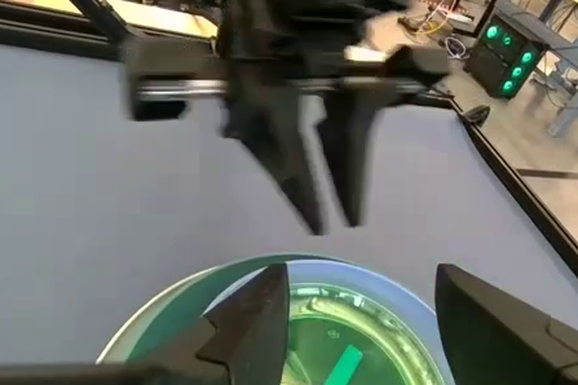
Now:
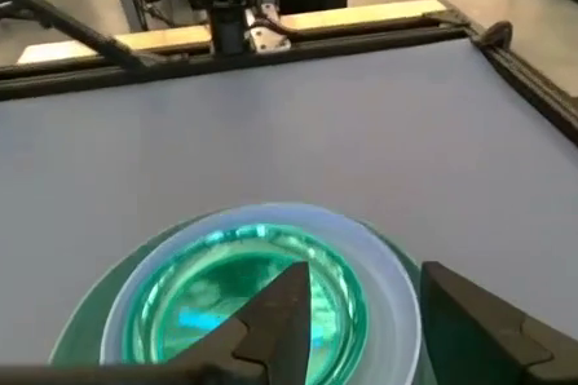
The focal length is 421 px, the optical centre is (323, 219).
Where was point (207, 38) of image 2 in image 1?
[209, 34]
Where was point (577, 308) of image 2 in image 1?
out of view
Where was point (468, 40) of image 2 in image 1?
[454, 112]
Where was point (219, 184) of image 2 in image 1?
[235, 211]
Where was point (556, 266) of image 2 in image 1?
hidden
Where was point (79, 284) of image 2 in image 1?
[75, 316]
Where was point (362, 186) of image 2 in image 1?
[381, 244]
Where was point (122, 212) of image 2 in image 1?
[122, 225]
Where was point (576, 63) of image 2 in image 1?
hidden
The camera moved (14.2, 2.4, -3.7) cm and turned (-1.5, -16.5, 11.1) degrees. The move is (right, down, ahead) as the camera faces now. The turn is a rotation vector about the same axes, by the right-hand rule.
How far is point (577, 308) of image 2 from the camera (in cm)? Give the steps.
Same point in image 1: out of view, so can't triangulate
Estimated depth: about 32.6 cm
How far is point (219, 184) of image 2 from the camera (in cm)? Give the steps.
Same point in image 1: (235, 211)
Lens distortion: small
With the camera's turn undone = (235, 211) rotated by (1.5, 16.5, -11.1) degrees = (356, 205)
Disparity in x = 356 - 219 = 137 px
Pixels from centre = 356 - 323 = 33 px
Depth = (focal length * move right - pixels from centre * move ahead) / disparity = (421 * 14.2 - 33 * (-3.7)) / 137 = (5978.2 - (-122.1)) / 137 = 6100.3 / 137 = 44.5 cm
